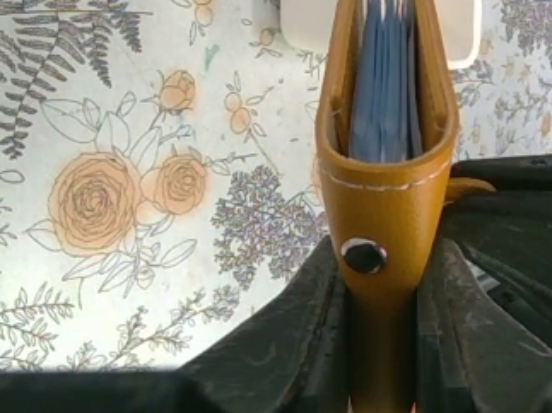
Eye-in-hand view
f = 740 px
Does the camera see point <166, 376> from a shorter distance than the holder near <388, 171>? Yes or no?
yes
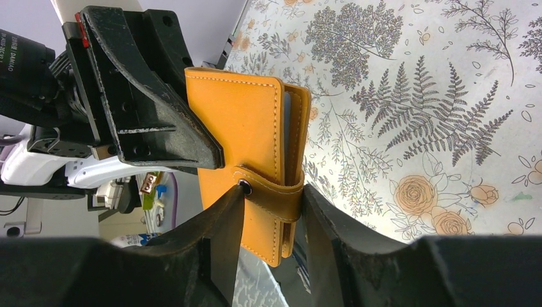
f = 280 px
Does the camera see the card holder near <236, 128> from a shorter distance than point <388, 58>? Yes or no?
yes
